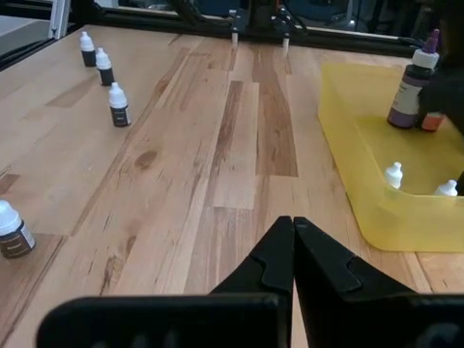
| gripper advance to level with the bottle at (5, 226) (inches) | 3.3 |
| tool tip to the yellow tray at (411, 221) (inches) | 6.2 |
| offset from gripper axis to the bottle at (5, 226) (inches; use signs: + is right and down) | [-7.0, 1.9] |
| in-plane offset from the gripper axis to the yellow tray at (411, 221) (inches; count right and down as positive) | [4.0, 2.2] |
